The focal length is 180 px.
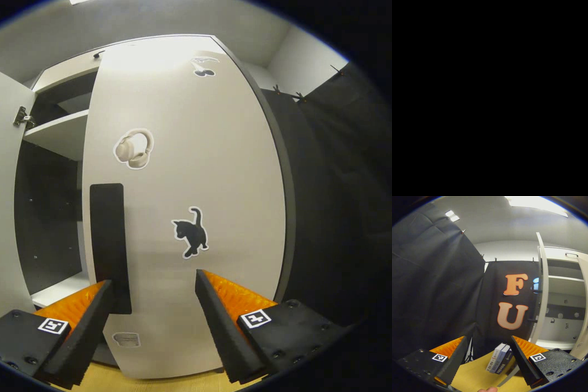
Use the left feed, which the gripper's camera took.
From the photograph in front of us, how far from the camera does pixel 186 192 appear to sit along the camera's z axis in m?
0.204

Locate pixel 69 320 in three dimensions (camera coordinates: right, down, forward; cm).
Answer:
(-6.4, 8.2, 5.5)

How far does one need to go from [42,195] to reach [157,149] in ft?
1.227

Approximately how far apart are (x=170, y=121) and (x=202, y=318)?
306 millimetres

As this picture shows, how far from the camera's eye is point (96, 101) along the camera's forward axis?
0.658ft

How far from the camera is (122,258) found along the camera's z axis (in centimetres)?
15.5

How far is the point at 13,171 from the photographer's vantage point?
0.715 feet

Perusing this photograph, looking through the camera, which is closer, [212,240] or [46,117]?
[212,240]

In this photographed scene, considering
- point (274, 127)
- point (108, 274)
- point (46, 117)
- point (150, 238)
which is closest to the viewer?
point (108, 274)

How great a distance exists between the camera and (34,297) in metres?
0.219

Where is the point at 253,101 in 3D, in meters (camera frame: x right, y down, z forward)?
(0.106, -0.169, 0.241)

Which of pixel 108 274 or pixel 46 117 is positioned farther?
pixel 46 117

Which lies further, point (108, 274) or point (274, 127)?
point (274, 127)

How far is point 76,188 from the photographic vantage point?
50.1 centimetres

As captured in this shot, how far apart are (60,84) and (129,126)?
339 millimetres

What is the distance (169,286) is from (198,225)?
3.67 inches

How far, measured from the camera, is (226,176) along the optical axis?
8.46 inches

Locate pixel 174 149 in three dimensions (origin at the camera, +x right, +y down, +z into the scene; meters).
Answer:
(-0.024, -0.065, 0.208)

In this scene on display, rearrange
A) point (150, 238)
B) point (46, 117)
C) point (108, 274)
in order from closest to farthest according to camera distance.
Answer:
1. point (108, 274)
2. point (150, 238)
3. point (46, 117)

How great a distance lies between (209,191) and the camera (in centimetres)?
20.9

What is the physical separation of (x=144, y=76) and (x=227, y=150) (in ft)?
0.638

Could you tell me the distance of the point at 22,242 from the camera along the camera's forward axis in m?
0.238

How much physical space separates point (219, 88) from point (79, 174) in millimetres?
531
